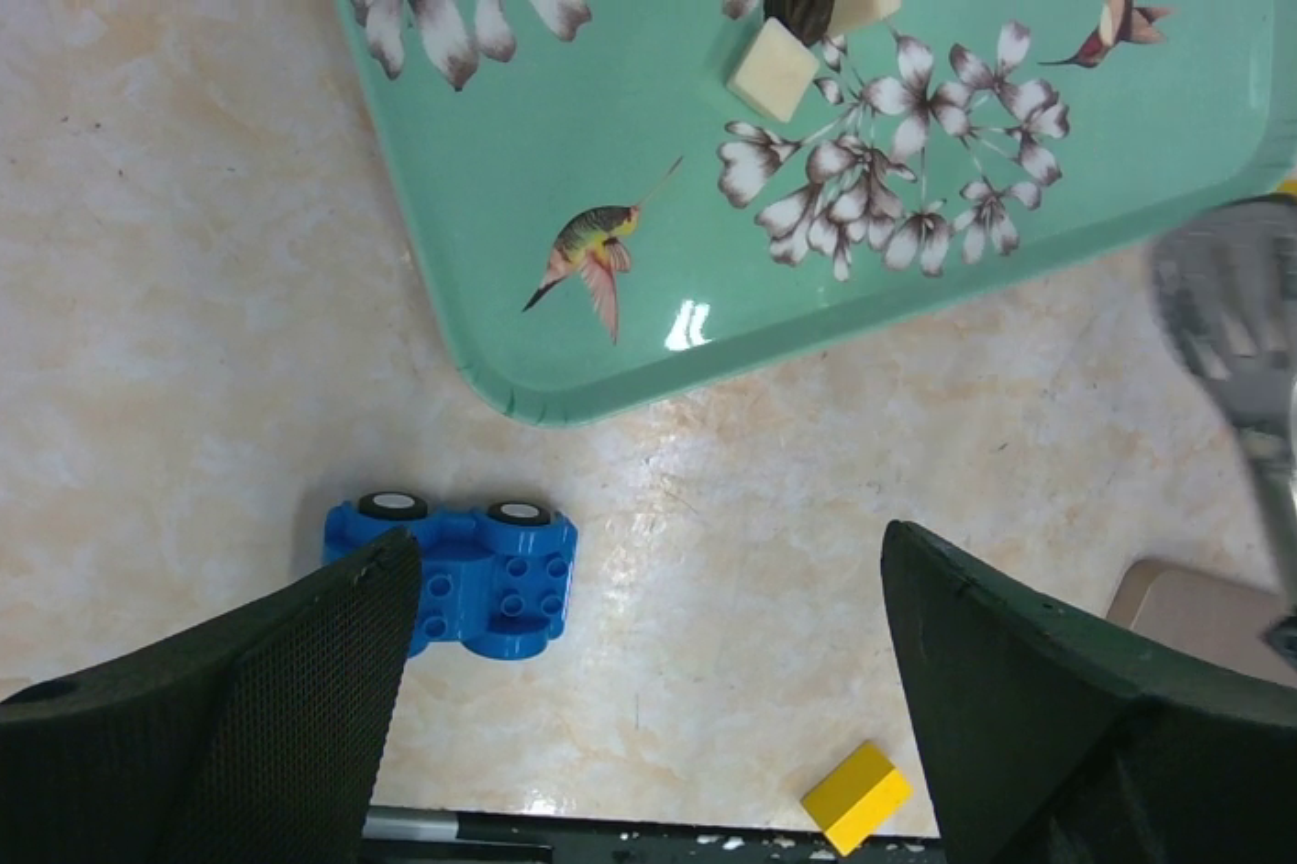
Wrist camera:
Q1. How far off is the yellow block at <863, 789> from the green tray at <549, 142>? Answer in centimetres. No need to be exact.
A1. 35 centimetres

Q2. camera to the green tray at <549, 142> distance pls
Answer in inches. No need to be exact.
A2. 11 inches

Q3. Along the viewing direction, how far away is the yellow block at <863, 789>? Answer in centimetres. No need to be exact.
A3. 41 centimetres

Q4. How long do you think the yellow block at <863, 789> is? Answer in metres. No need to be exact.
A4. 0.05 metres

